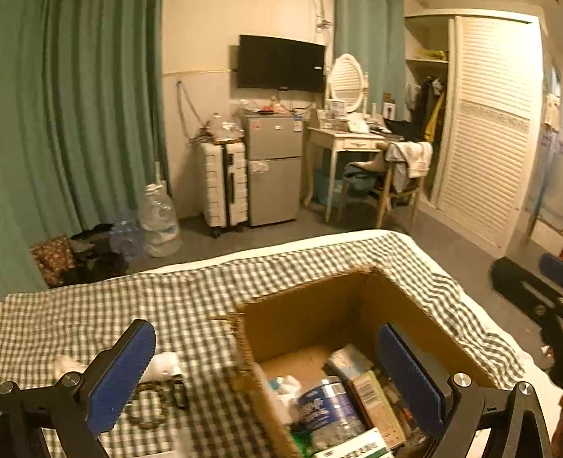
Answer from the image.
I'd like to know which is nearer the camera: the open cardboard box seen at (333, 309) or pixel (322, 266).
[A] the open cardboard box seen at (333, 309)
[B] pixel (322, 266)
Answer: [A] the open cardboard box seen at (333, 309)
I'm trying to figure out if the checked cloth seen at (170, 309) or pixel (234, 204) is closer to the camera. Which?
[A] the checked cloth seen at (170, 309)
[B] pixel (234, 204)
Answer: [A] the checked cloth seen at (170, 309)
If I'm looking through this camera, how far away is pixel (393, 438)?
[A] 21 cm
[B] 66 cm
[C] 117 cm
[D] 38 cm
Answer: [A] 21 cm
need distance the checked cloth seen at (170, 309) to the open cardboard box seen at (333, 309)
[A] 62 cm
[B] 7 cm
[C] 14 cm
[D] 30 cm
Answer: [D] 30 cm
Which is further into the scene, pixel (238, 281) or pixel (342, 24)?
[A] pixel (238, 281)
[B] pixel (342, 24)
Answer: [B] pixel (342, 24)
